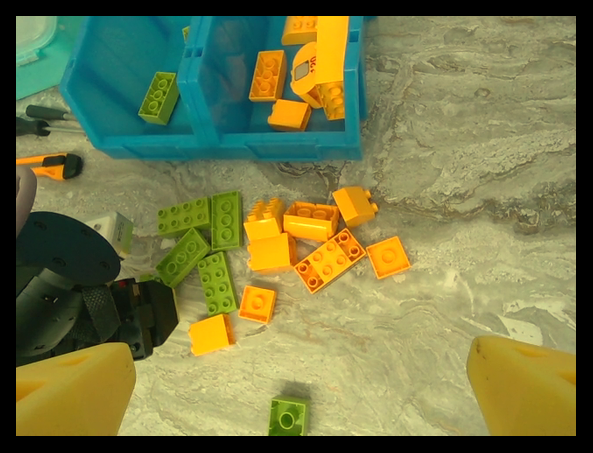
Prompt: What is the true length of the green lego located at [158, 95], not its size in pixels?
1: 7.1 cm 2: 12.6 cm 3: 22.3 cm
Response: 1

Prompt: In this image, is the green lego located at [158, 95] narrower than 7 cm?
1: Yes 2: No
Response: 1

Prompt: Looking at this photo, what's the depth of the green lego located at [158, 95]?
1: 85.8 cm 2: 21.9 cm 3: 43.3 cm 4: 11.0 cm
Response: 3

